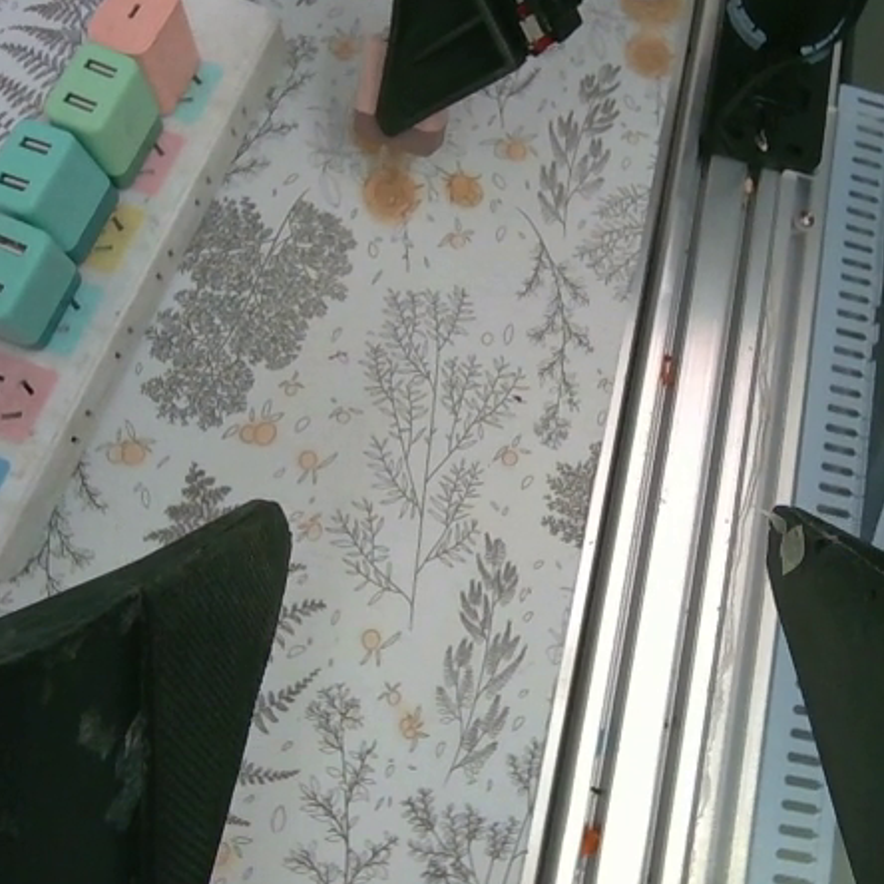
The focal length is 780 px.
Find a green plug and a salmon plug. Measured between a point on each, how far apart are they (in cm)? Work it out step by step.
Green plug: pixel (104, 112), depth ≈ 31.7 cm
Salmon plug: pixel (148, 22), depth ≈ 33.3 cm
Offset in the image plane ≈ 4.6 cm
Depth offset = 33.3 - 31.7 = 1.6 cm
Straight-line distance = √(offset in the image plane² + depth offset²) = √(4.6² + 1.6²) = 4.9 cm
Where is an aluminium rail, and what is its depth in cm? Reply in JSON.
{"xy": [685, 540], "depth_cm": 38.9}
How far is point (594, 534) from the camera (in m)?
0.383
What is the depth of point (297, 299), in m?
0.390
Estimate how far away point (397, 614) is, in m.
0.361
